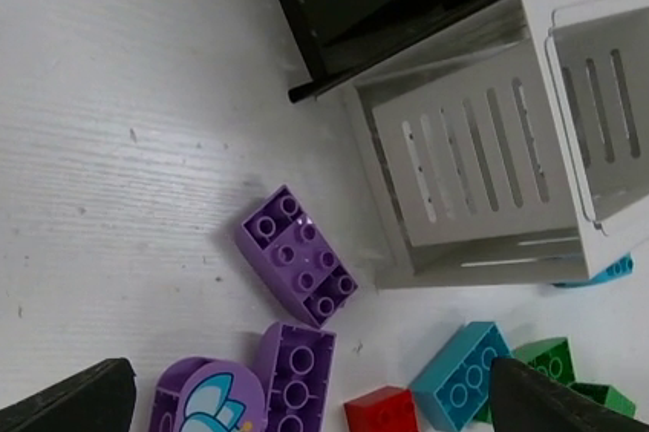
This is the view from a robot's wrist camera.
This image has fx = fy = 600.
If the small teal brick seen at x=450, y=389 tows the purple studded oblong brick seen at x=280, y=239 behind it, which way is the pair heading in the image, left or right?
right
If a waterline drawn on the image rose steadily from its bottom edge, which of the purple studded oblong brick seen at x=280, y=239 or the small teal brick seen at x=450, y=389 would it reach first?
the small teal brick
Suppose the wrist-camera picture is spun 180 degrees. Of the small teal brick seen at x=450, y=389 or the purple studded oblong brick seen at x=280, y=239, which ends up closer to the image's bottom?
the purple studded oblong brick
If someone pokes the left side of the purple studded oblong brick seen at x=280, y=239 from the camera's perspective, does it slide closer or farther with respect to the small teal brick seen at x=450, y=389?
closer
